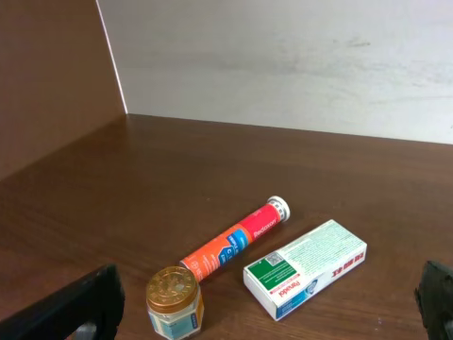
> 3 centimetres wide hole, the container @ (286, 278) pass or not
nope
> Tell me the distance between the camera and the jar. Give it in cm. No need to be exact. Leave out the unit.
23
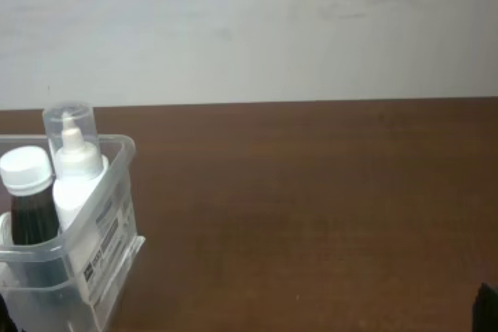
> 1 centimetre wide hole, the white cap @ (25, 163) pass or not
nope
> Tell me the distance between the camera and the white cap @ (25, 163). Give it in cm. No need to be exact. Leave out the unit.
27
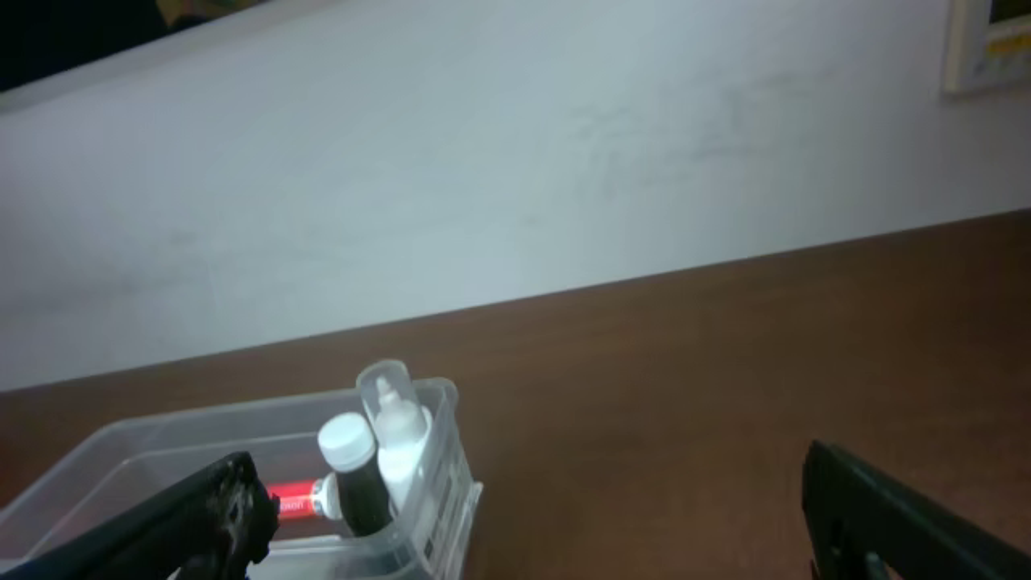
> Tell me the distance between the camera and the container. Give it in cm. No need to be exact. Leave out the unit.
43
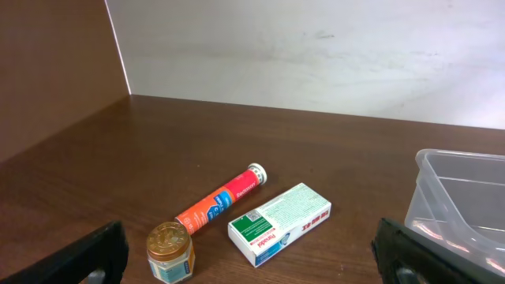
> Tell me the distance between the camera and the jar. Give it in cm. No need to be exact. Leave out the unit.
23
